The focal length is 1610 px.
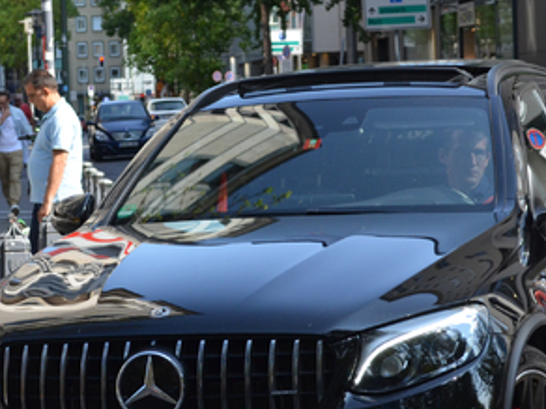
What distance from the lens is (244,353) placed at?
4381 mm

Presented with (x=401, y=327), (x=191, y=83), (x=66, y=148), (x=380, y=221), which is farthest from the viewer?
(x=191, y=83)

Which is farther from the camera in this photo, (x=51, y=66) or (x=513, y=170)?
(x=51, y=66)

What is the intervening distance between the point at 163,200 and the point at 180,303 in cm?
140

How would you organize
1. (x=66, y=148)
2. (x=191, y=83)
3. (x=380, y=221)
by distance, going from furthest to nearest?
(x=191, y=83) → (x=66, y=148) → (x=380, y=221)

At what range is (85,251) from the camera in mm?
5464

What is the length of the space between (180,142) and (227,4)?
32.2 meters

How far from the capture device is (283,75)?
6559 millimetres

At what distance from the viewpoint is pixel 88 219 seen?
617cm

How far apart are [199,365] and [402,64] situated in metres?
2.50

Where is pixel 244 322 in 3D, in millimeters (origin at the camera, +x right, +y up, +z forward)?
(-80, -326, 4437)

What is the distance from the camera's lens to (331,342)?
4.37 metres

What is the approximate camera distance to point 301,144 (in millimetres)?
5962

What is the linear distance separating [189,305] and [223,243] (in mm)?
664

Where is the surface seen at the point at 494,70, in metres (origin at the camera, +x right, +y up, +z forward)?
(0.87, 0.53, 6.36)

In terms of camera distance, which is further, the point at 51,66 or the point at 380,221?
the point at 51,66

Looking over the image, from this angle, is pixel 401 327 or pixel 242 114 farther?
pixel 242 114

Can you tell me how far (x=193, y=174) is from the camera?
19.8 feet

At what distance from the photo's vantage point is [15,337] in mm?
4626

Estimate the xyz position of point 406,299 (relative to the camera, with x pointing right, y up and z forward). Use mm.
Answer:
(379, -271, 4568)

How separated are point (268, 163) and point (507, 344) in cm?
154

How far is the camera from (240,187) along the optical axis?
587cm

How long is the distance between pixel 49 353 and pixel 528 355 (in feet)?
4.72
